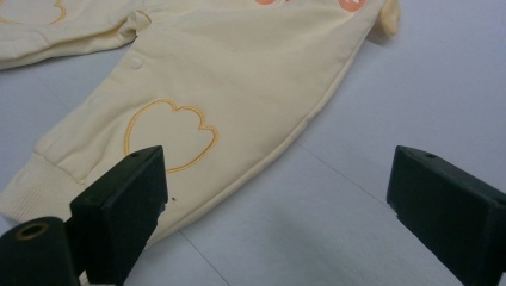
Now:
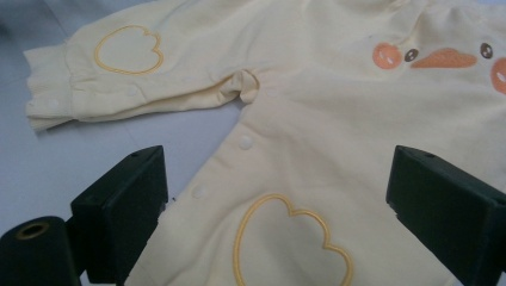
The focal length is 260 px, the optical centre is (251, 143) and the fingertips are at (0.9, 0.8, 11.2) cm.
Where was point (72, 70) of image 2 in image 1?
out of view
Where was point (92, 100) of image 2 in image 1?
out of view
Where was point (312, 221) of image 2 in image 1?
[191, 113]
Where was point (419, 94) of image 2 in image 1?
[283, 16]
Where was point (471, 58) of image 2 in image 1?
out of view
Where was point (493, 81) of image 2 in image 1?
[340, 2]
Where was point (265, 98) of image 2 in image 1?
[155, 30]
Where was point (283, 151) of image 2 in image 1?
[168, 67]
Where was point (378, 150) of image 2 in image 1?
[249, 59]
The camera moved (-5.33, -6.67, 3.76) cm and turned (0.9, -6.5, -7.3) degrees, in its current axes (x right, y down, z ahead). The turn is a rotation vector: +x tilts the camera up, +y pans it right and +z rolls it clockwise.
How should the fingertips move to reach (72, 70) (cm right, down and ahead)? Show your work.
In image 1: out of view, so can't triangulate
Depth by eye ≈ 20.6 cm
Right of the camera ≈ -14.4 cm
Down from the camera ≈ -5.8 cm
From the fingertips = (right, down, depth) - fingertips = (-14.4, -5.8, 20.6) - (0.9, 0.8, 11.2) = (-15.3, -6.6, 9.4) cm
Is that point where the fingertips would close? no
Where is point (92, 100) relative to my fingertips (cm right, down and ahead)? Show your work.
In image 1: out of view, so can't triangulate
Depth by eye ≈ 19.2 cm
Right of the camera ≈ -11.9 cm
Down from the camera ≈ -3.2 cm
From the fingertips = (right, down, depth) - fingertips = (-11.9, -3.2, 19.2) - (0.9, 0.8, 11.2) = (-12.8, -4.0, 8.0) cm
Is that point where the fingertips would close? no
